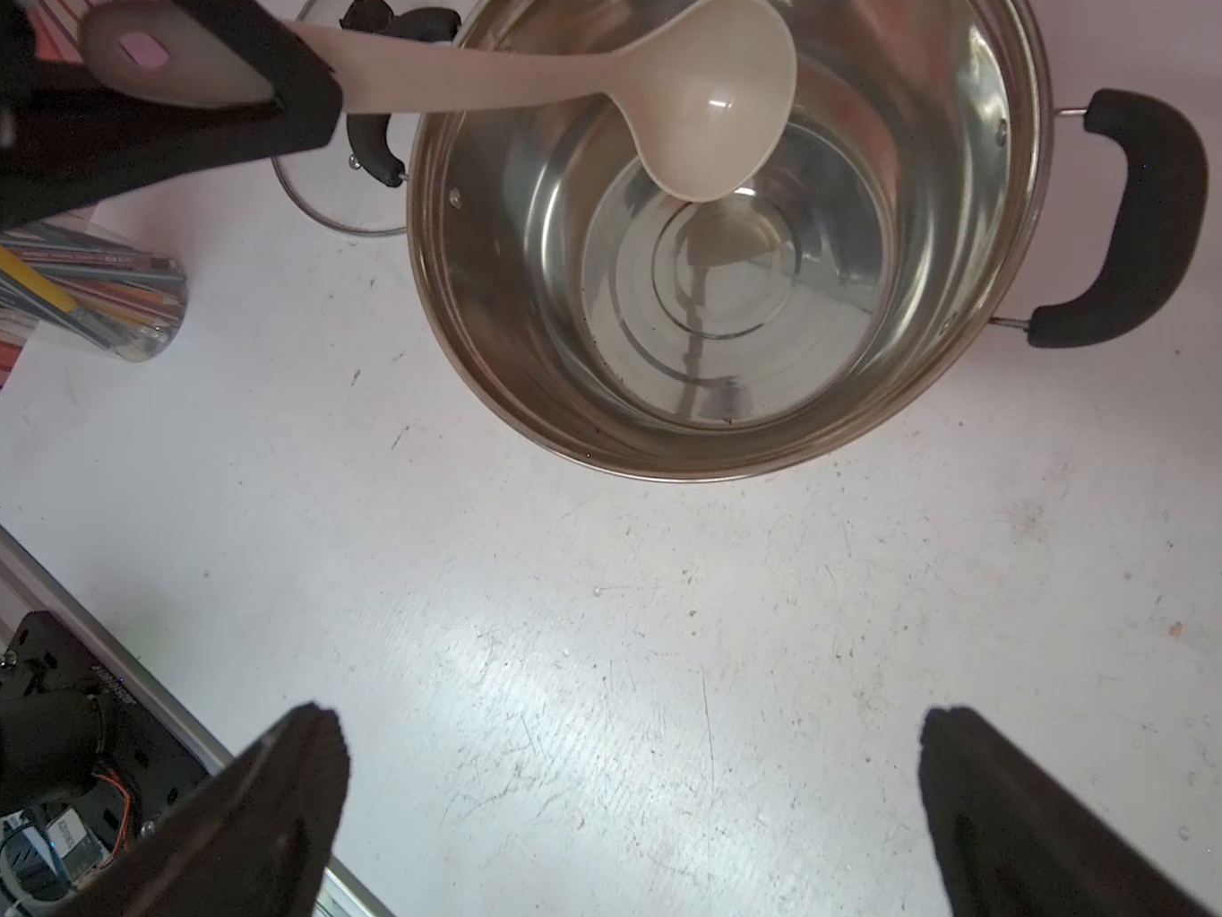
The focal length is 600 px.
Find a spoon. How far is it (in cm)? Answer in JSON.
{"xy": [699, 85], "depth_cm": 30.4}
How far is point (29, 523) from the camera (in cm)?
47.5
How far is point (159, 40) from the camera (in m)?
0.119
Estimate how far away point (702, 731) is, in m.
0.318
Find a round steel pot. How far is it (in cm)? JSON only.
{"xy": [681, 340], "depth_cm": 36.1}
